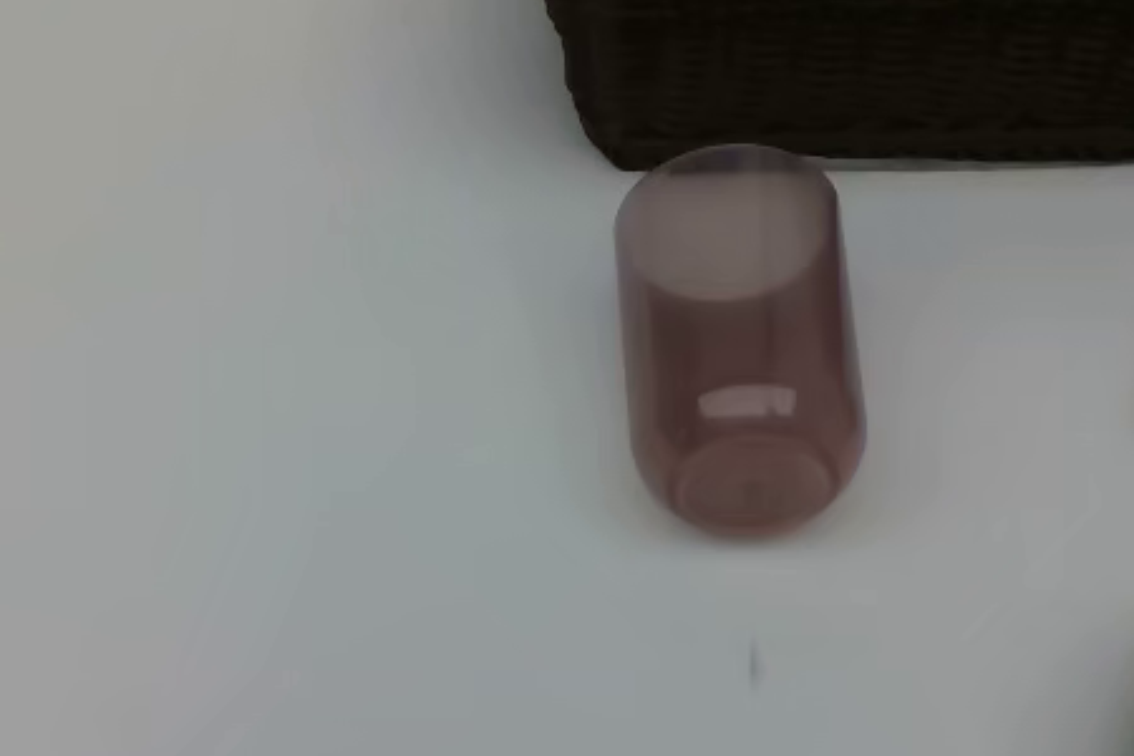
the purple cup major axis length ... 11.2 centimetres.
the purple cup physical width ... 6.1 centimetres.
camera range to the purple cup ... 39.6 centimetres.
